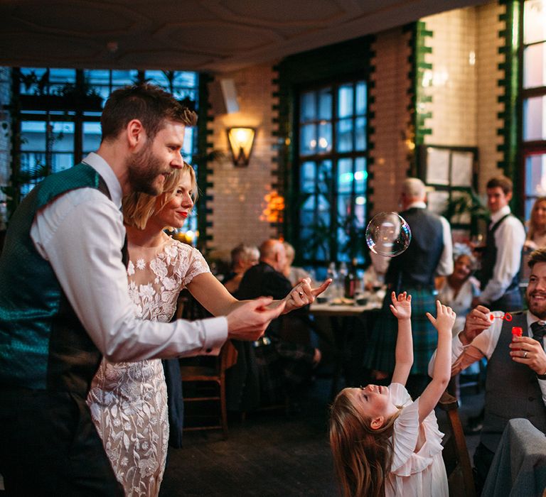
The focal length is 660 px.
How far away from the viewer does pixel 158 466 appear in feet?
7.04

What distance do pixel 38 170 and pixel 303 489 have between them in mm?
3808

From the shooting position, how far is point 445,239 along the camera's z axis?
4.75m

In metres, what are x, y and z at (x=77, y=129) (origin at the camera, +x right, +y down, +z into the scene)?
(-2.52, -1.54, 8.48)

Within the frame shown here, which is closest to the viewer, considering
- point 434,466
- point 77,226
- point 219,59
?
point 77,226

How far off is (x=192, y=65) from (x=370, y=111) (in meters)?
2.15

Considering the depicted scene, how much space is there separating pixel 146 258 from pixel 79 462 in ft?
2.70

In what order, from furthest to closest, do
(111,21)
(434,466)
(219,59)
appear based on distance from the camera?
1. (219,59)
2. (111,21)
3. (434,466)

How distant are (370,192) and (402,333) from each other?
16.2 ft

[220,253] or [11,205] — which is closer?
[11,205]

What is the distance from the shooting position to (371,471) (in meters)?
2.18

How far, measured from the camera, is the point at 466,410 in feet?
16.8

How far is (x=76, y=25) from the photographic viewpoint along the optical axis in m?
5.93

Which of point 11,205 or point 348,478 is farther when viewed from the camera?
point 11,205

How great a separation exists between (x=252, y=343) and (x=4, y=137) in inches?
197

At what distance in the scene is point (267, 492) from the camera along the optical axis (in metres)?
3.50

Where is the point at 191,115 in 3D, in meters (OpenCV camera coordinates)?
(-0.22, -0.36, 1.76)

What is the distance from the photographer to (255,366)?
482cm

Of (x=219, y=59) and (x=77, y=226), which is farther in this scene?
(x=219, y=59)

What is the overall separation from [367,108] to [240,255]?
9.43 ft

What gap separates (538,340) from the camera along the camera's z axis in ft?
8.03

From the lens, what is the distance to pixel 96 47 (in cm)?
677

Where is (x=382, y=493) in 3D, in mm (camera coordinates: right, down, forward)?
(362, 808, 2168)
